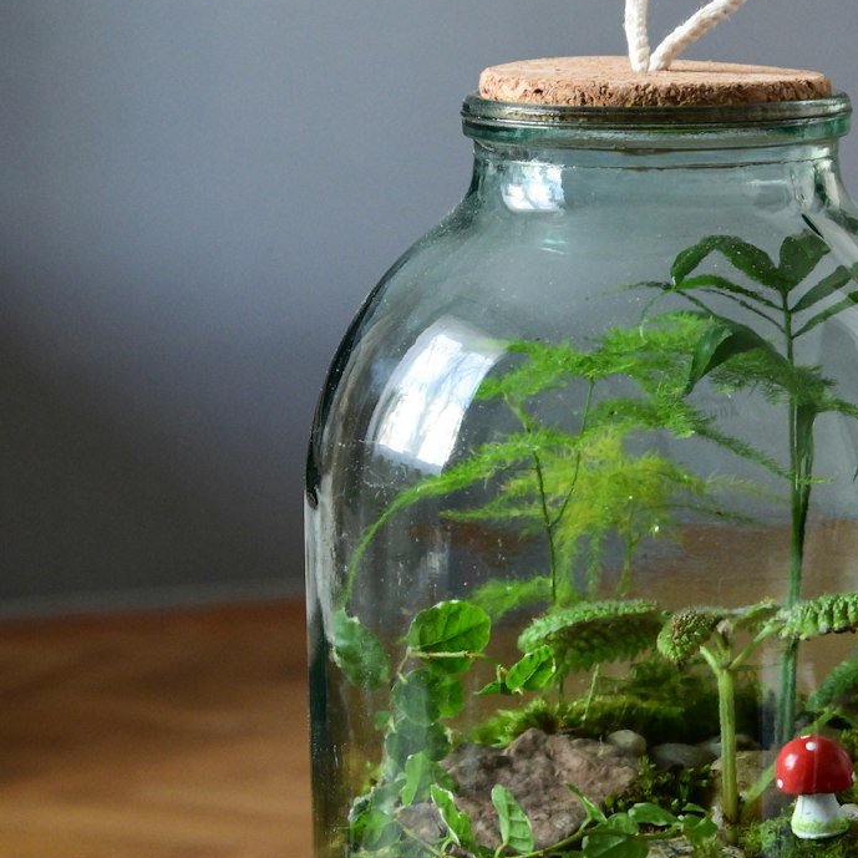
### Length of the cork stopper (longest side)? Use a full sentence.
Tip to tip, the cork stopper measures about 78 millimeters.

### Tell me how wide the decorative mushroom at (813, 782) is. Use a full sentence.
The breadth of the decorative mushroom at (813, 782) is about 18 millimeters.

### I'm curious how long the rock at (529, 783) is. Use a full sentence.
The estimate for the length of the rock at (529, 783) is 57 millimeters.

